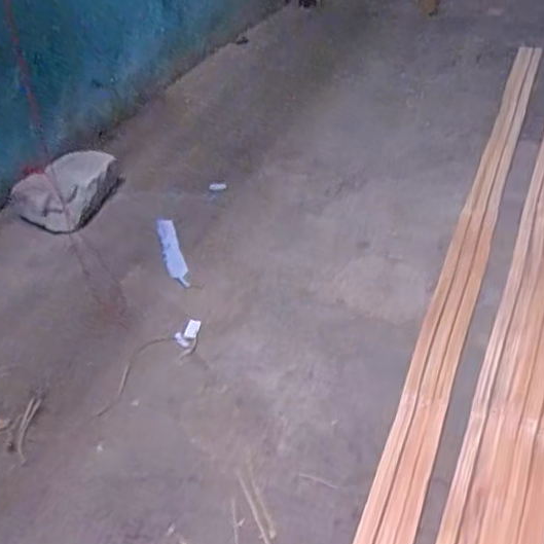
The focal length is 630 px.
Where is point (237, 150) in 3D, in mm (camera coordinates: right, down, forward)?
(-78, -272, 1410)

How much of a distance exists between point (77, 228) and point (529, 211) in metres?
0.836

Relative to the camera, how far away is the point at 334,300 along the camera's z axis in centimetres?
100.8

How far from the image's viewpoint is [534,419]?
0.793 metres

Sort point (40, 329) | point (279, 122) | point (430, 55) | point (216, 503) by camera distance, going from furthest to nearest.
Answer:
point (430, 55) → point (279, 122) → point (40, 329) → point (216, 503)

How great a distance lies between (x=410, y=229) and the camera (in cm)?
113.7

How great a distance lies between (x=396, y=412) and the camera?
0.821 meters

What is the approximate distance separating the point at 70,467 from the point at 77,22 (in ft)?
3.035

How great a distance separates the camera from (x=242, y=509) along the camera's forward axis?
73.1 centimetres

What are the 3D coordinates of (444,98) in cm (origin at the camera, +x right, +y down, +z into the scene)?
(43.6, -43.8, 157.5)

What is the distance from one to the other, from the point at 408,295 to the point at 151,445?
457 mm

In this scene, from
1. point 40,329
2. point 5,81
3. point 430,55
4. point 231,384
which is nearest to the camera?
point 231,384

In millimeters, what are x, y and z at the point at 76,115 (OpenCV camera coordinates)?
(-420, -337, 1367)

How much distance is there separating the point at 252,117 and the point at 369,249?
60.1 centimetres

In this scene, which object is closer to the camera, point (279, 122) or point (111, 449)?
point (111, 449)

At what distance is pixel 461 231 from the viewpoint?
1119 millimetres

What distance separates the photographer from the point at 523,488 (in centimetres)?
71.7

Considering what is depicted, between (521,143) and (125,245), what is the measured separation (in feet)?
2.864

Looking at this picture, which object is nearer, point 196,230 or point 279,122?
point 196,230

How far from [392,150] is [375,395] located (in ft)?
2.296

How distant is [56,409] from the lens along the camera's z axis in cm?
87.2

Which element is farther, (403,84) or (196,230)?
(403,84)

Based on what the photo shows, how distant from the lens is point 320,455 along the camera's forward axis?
2.578 feet
